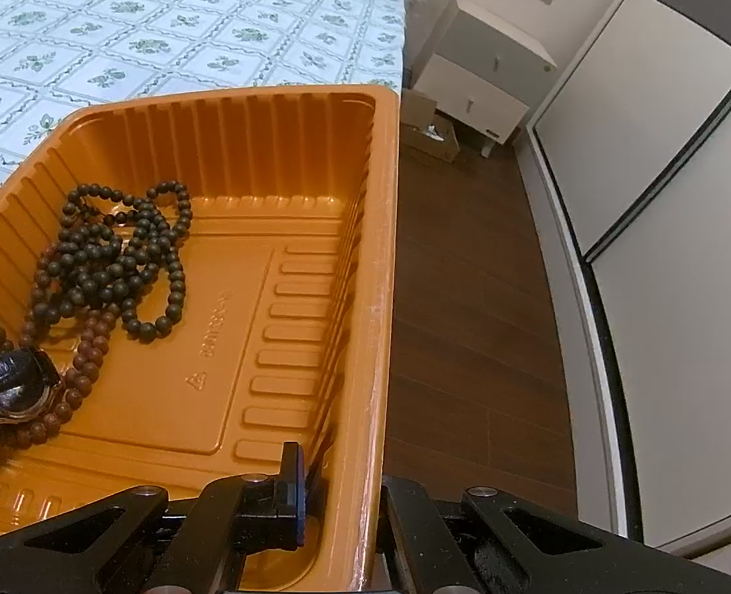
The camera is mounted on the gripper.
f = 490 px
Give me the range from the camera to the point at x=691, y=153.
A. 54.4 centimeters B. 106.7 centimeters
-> B
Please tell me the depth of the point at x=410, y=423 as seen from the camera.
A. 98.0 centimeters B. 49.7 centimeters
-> A
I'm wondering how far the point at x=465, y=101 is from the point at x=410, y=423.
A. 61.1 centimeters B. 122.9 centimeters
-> B
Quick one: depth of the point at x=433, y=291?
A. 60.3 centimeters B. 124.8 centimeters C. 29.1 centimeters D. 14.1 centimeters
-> B
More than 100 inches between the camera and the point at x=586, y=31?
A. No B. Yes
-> A
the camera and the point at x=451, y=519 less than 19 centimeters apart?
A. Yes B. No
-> A
